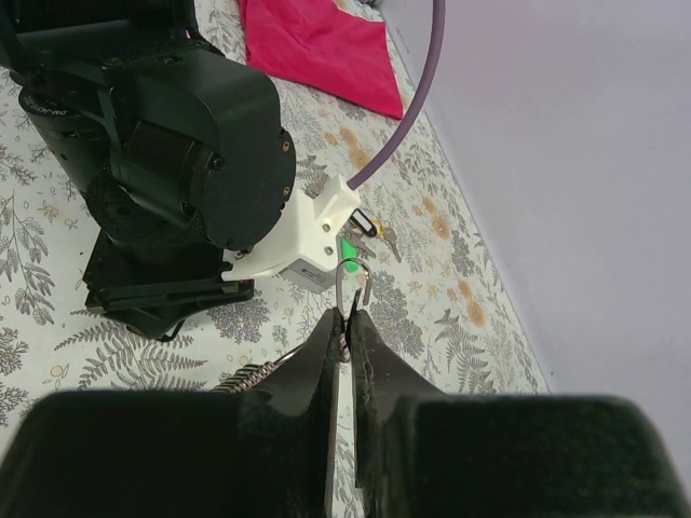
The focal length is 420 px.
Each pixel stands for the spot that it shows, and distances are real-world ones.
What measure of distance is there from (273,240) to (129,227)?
79 mm

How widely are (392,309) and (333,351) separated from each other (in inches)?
17.36

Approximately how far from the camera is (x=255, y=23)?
0.562 m

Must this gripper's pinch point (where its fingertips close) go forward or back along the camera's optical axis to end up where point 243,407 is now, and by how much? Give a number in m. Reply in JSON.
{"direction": "back", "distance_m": 0.116}

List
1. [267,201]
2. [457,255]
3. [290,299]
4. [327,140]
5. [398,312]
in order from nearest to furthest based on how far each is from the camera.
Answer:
[267,201], [290,299], [398,312], [327,140], [457,255]

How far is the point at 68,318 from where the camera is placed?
313 millimetres

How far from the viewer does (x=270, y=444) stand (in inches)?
1.35

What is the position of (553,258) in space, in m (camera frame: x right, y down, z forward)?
(0.338, -0.009, 0.697)

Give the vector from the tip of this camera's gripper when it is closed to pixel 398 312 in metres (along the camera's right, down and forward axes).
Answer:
(0.064, 0.044, 0.392)

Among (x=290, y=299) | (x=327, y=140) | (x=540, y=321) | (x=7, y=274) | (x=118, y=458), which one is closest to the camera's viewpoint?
(x=118, y=458)

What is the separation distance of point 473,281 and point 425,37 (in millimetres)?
492

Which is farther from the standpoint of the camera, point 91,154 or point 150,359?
point 150,359

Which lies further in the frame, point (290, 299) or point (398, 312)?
point (398, 312)

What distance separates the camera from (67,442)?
0.105ft

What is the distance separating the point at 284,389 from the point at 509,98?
762mm

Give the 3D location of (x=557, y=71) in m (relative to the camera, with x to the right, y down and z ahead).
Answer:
(0.327, -0.301, 0.656)

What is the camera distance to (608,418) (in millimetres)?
33

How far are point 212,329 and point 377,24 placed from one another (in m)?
0.650

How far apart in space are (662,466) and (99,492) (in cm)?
4.1

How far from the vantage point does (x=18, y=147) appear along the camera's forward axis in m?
0.338

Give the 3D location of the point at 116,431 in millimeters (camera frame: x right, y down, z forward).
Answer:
(-18, 13, 32)

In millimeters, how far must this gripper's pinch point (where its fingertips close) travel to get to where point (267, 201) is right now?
65

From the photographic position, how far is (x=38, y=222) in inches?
12.81

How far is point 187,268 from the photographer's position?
254 mm

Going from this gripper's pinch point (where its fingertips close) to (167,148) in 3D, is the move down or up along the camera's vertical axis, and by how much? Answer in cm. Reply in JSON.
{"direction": "up", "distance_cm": 6.2}

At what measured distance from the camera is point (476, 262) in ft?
2.317
